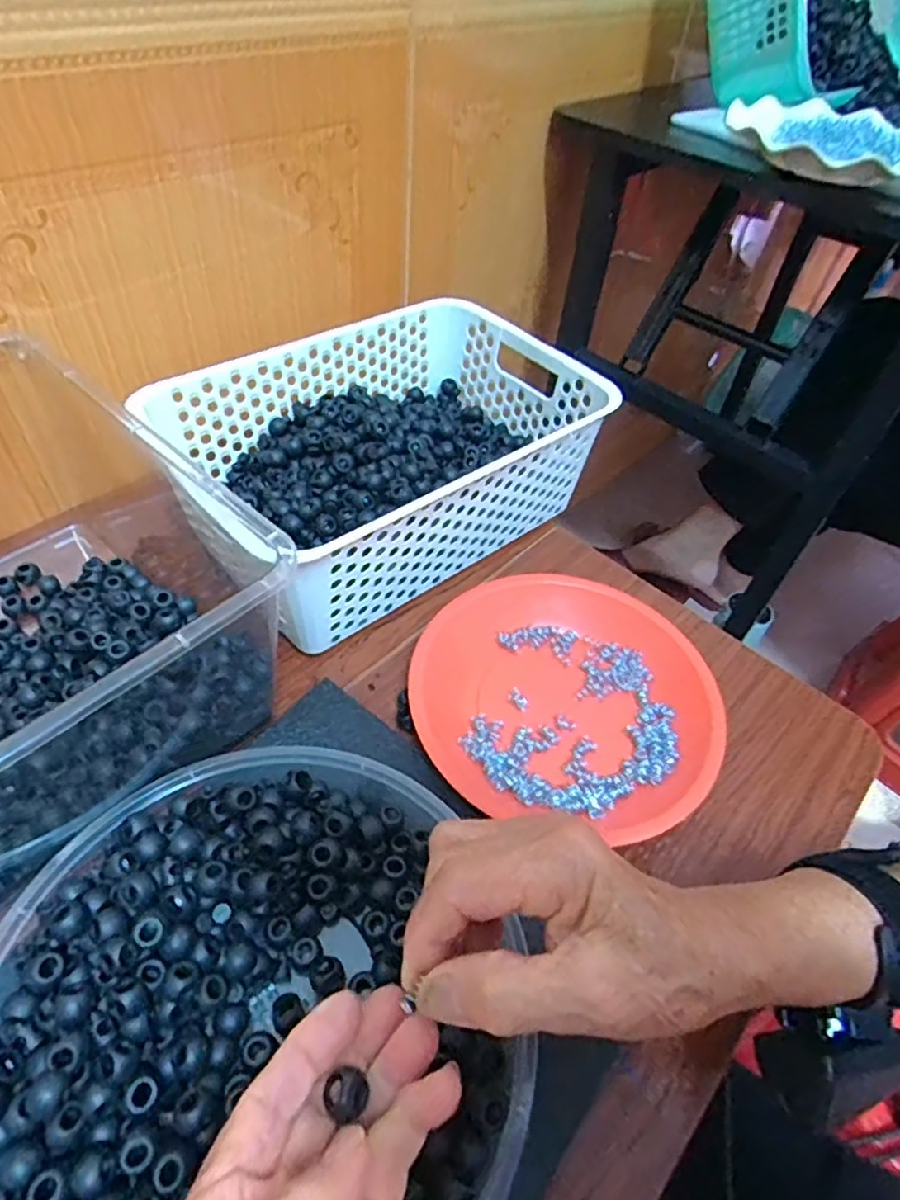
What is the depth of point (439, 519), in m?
0.452
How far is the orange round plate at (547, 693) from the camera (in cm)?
42.9
